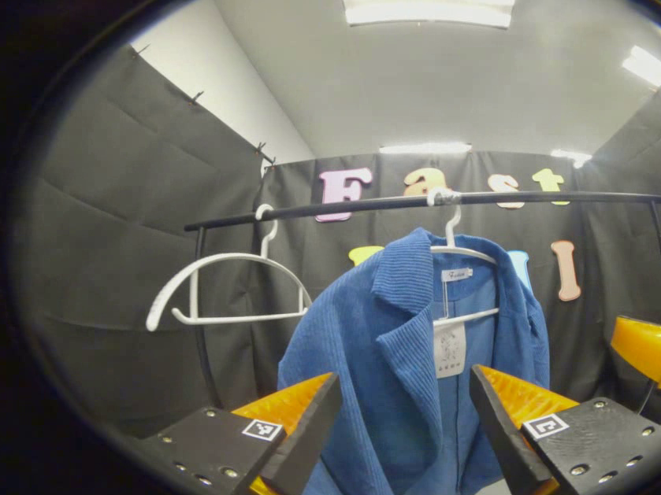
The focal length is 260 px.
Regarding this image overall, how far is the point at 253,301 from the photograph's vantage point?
1.128m

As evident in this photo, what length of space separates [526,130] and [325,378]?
3.132m

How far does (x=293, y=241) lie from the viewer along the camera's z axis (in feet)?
3.932

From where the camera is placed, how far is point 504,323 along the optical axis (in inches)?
11.05

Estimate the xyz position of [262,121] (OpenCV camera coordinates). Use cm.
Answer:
(-71.5, -129.9, 203.4)

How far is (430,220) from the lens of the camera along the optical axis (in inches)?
41.26

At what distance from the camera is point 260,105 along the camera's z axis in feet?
6.465

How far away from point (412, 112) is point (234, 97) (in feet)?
5.934

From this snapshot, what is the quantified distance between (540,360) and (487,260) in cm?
21.4

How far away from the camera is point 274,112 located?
2214 mm

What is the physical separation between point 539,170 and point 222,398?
6.216ft

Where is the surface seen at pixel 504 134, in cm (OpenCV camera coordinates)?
(187.9, -150.3, 208.1)

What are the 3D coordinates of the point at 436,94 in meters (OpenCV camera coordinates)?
(0.917, -1.731, 1.869)

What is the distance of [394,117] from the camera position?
93.12 inches

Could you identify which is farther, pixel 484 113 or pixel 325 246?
pixel 484 113

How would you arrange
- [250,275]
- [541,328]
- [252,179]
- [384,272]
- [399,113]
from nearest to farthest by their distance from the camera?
[384,272] < [541,328] < [250,275] < [252,179] < [399,113]

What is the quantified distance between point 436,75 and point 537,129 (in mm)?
1368

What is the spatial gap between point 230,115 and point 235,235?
1183 mm

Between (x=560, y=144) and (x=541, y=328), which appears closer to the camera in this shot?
(x=541, y=328)

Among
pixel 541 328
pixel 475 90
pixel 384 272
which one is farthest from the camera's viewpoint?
pixel 475 90

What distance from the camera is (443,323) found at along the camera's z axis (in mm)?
269

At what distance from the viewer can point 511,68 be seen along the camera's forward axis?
119.2 cm

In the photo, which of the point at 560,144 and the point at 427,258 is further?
the point at 560,144
